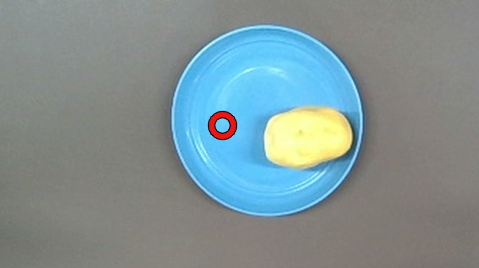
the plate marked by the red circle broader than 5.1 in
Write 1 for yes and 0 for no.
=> 1
